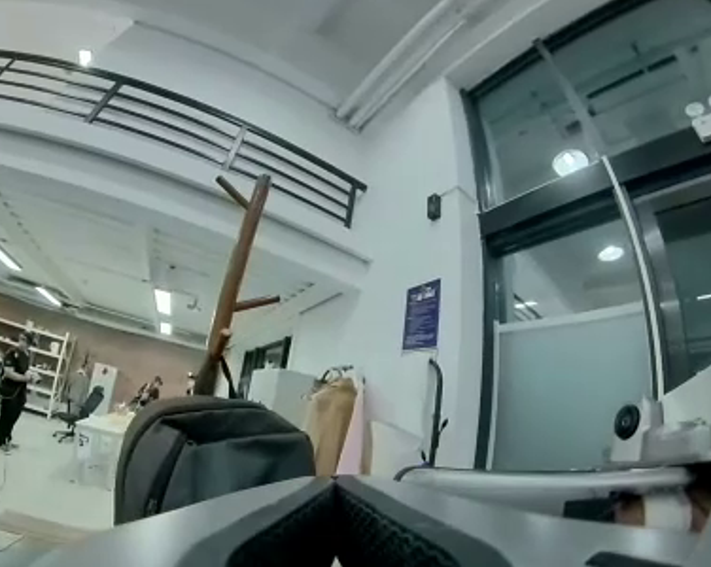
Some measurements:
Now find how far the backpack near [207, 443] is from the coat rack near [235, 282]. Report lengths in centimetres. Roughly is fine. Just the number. 29
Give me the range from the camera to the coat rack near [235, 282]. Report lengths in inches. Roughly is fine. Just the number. 20
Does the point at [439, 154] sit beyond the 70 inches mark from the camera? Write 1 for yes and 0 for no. 1
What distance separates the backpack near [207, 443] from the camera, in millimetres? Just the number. 303
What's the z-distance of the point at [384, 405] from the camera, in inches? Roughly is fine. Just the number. 50
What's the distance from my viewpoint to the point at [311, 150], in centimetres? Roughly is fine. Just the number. 316
